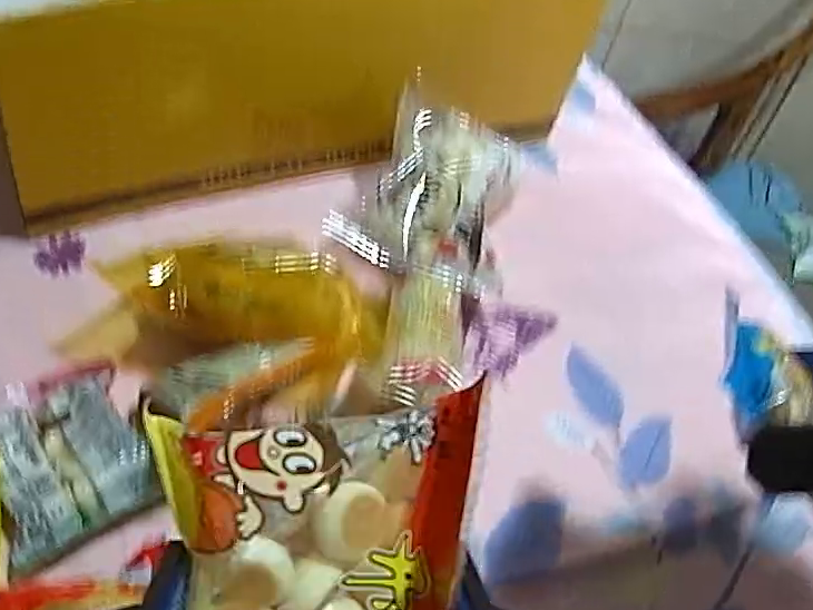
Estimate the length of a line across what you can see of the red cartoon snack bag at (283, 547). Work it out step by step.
Actual size ≈ 4.5 cm
Opposite edges: (185, 540), (459, 561)
Size in pixels = sqrt((459 - 185)^2 + (561 - 540)^2) = 275 px
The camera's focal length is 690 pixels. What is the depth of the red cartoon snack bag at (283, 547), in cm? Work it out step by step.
Distance from the camera = focal length * actual size / size in pixels = 690 * 4.5 / 275 = 11.3 cm
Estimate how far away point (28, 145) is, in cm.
26.9
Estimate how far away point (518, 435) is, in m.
0.28
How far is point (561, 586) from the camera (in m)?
0.25
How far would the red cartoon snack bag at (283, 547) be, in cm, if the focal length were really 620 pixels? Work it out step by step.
Distance from the camera = focal length * actual size / size in pixels = 620 * 4.5 / 275 = 10.1 cm
